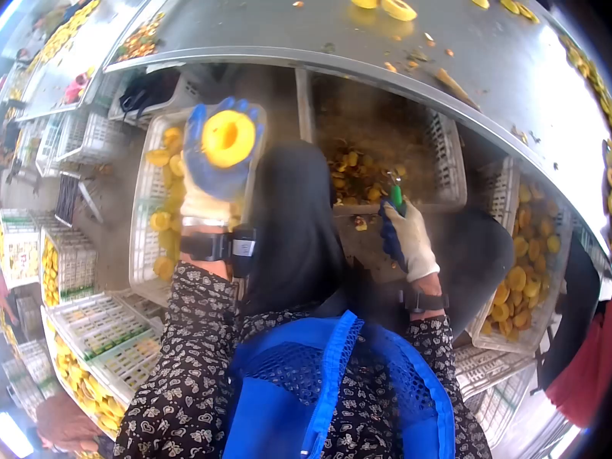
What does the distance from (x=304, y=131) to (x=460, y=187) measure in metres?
0.356

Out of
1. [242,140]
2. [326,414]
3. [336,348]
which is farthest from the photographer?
[242,140]

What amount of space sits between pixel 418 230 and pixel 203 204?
0.972 feet

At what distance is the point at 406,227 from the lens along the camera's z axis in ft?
1.059

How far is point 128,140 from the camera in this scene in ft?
2.656

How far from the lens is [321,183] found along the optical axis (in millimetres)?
333

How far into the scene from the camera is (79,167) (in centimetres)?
89.0

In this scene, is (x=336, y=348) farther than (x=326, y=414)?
Yes

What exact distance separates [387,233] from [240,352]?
27.6 centimetres

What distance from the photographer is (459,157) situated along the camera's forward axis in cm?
42.0

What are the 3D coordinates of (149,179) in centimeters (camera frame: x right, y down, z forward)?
(-44.3, -14.9, 55.1)

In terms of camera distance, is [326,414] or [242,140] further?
[242,140]

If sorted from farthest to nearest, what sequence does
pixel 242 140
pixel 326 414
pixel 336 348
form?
pixel 242 140
pixel 336 348
pixel 326 414

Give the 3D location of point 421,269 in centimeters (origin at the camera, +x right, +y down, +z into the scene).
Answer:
(16.5, 5.5, 30.2)

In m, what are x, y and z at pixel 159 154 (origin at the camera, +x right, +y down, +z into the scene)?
(-0.414, -0.221, 0.557)

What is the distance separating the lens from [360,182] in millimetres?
610

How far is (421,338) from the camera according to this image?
0.279 m

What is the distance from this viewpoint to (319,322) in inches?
10.10

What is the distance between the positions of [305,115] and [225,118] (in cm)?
24.9

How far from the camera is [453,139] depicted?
42.7 centimetres

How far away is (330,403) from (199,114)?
332mm

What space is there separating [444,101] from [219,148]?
0.323m
